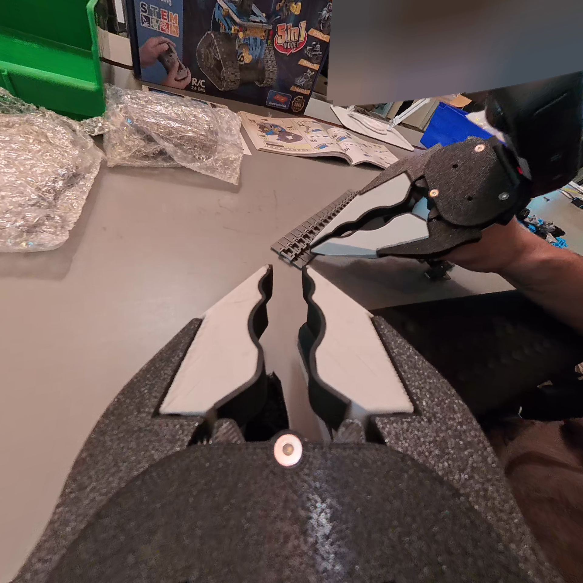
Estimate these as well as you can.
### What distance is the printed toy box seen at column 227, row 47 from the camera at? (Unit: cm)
39.4 cm

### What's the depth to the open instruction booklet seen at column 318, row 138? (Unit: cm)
43.6 cm

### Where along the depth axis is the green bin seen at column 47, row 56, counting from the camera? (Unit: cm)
33.1 cm

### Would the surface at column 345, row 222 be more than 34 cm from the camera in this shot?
no

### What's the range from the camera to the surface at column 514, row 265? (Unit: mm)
232 mm

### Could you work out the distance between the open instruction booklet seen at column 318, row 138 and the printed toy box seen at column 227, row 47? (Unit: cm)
19.9 cm

